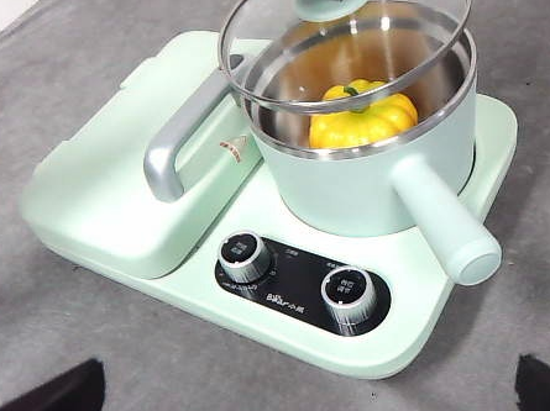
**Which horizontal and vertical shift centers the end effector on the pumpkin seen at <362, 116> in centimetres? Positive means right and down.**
3.8, -1.3

